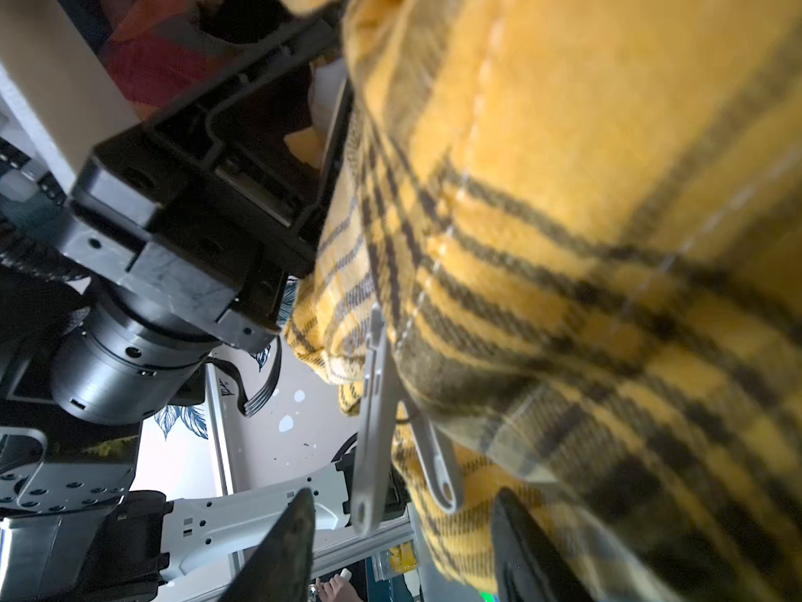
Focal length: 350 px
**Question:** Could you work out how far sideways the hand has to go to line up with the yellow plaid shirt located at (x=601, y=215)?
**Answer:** It comes to 0.9 in right.

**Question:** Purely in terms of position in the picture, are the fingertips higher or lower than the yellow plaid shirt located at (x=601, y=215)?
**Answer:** In the picture, the fingertips appear lower than the yellow plaid shirt located at (x=601, y=215).

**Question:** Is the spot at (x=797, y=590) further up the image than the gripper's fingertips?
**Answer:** No.

